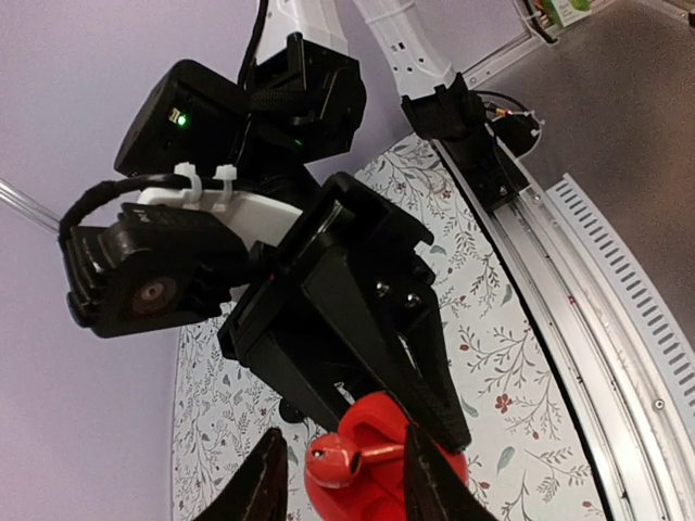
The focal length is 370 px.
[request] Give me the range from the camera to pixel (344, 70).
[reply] The depth is 21.9 cm.
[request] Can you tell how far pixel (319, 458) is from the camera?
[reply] 9.8 cm, roughly.
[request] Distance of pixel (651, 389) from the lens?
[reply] 24.0 cm.
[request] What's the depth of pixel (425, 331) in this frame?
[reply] Depth: 14.7 cm.
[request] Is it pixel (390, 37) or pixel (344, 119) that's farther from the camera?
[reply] Pixel (390, 37) is more distant.
